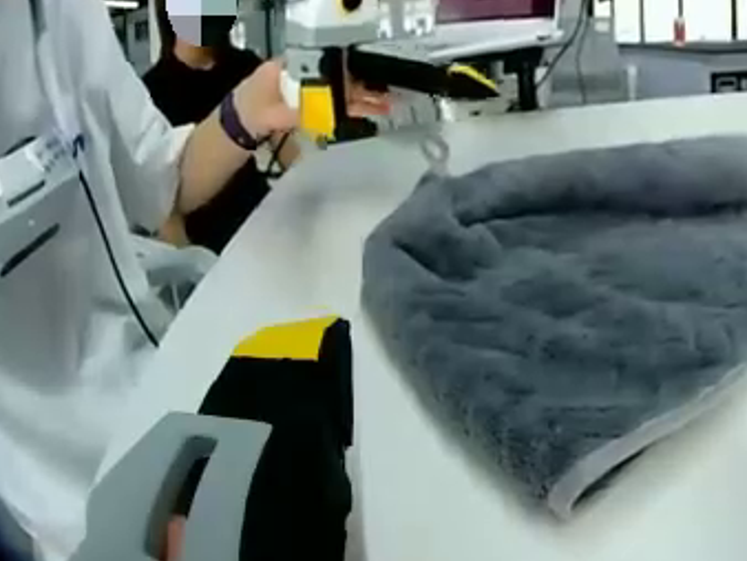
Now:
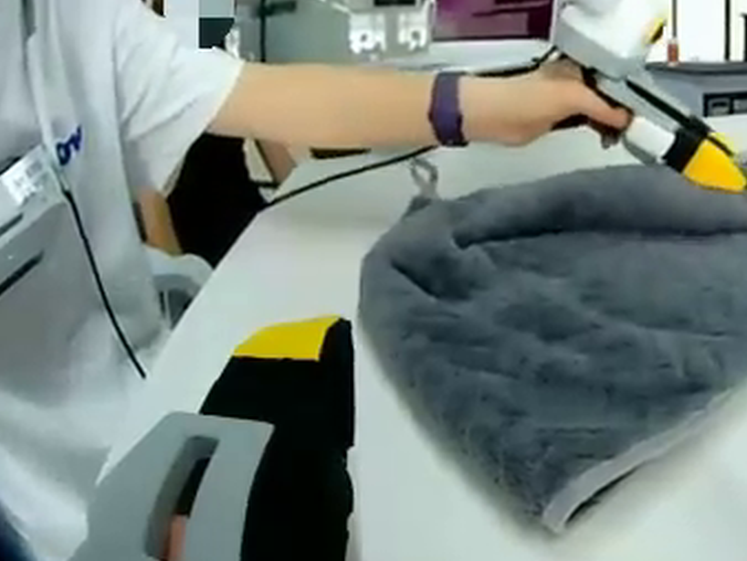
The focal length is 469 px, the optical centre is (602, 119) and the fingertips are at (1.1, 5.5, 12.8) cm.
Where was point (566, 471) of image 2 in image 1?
[573, 451]
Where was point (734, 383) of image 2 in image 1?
out of view
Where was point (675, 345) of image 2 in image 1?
[686, 318]
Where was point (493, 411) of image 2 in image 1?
[497, 390]
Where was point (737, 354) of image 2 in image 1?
out of view
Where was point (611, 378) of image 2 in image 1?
[620, 353]
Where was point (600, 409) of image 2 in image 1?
[609, 386]
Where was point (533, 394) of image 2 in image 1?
[540, 371]
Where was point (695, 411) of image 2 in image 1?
[706, 387]
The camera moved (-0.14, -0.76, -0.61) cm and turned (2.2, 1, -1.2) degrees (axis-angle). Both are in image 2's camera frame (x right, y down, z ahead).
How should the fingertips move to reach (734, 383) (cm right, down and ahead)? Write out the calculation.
Same point in image 1: out of view, so can't triangulate
Depth ≈ 17.5 cm
Right of the camera ≈ 5.7 cm
Down from the camera ≈ 11.5 cm
Offset = (right, down, depth) - fingertips = (5.7, 11.5, 17.5) - (1.1, 5.5, 12.8) = (4.6, 6.0, 4.7) cm
Would closing now pinch that exact spot? no
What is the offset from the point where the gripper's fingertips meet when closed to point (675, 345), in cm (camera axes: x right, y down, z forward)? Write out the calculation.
Same point in image 1: (686, 318)
Lens distortion: too large to triangulate
Depth ≈ 20.1 cm
Right of the camera ≈ 3.4 cm
Down from the camera ≈ 10.7 cm
Offset = (right, down, depth) - fingertips = (3.4, 10.7, 20.1) - (1.1, 5.5, 12.8) = (2.3, 5.2, 7.3) cm
Would closing now pinch that exact spot? no
